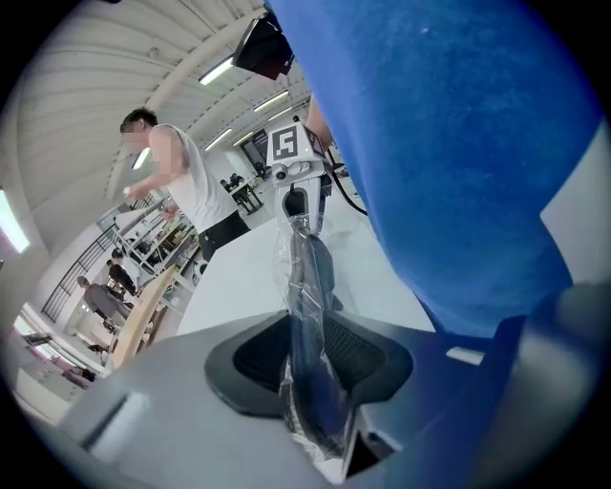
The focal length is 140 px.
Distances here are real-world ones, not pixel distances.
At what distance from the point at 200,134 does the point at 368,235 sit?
5.617 metres

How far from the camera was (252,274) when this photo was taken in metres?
0.368

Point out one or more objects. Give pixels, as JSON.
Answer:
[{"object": "bagged dark footwear", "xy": [308, 278]}]

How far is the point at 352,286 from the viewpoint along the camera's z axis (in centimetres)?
21.9

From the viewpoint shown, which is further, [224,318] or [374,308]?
[224,318]

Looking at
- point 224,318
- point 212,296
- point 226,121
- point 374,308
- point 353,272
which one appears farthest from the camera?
point 226,121

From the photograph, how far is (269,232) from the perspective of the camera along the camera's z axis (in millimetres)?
503

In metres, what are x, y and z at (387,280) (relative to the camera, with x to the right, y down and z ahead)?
(0.126, 0.058, 0.197)

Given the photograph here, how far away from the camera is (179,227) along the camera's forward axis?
11.281 ft

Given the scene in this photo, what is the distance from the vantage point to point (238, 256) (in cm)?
48.3

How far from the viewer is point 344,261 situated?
26.4 cm

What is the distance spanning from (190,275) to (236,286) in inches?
140.77

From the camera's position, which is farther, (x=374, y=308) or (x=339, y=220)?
(x=339, y=220)

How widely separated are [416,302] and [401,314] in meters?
0.028

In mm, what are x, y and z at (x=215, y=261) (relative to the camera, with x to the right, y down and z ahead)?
(-380, 81, 552)

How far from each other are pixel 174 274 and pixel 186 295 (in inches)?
66.69

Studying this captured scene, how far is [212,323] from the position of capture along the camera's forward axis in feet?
0.968

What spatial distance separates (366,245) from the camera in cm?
26.6
